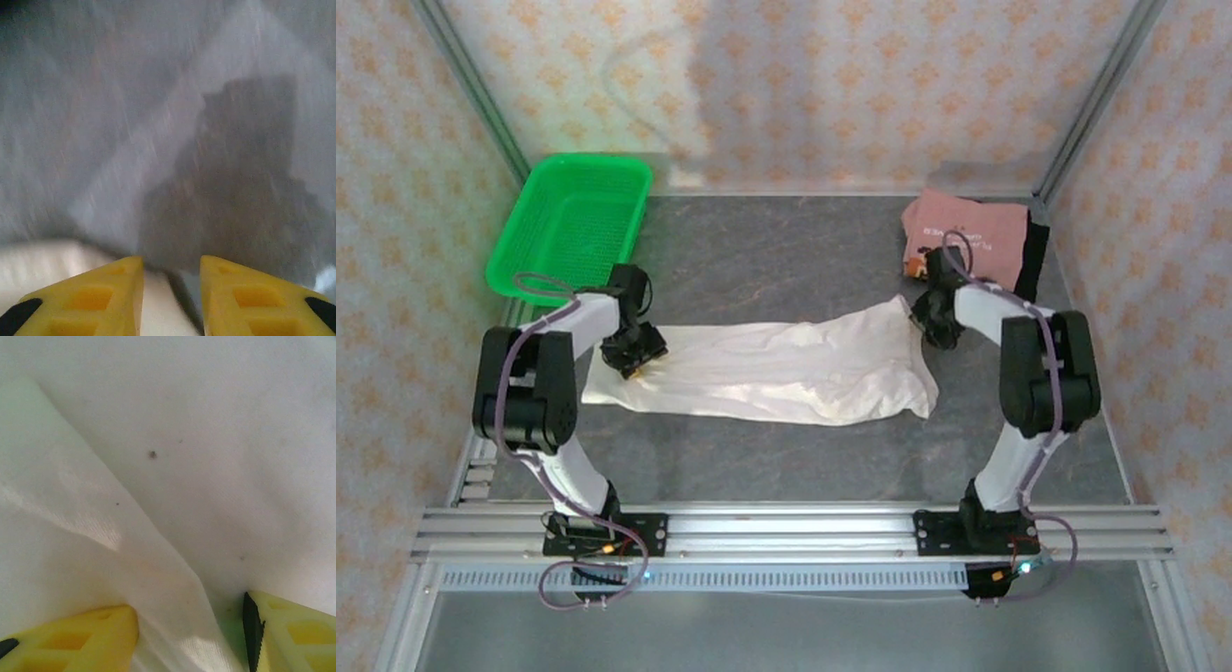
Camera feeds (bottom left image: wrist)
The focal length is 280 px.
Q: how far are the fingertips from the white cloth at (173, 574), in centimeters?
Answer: 1.8
